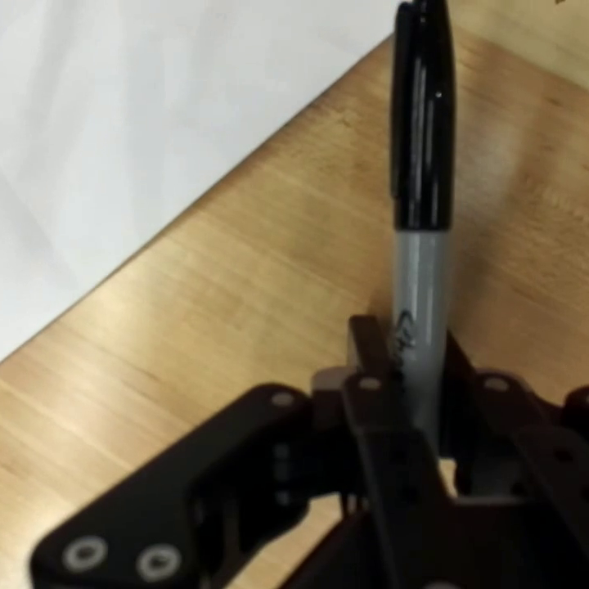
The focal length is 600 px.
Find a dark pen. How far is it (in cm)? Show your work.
Pixel: (424, 46)
Edge pixels: (394, 223), (450, 224)
Span in the image = sqrt((450 - 394)^2 + (224 - 223)^2) = 56 px
Real span: about 1.3 cm
Distance = focal length * real span / span in the image = 600 * 1.3 / 56 = 13.9 cm
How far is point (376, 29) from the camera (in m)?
0.167
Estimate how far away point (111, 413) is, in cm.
19.6
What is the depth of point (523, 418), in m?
0.116
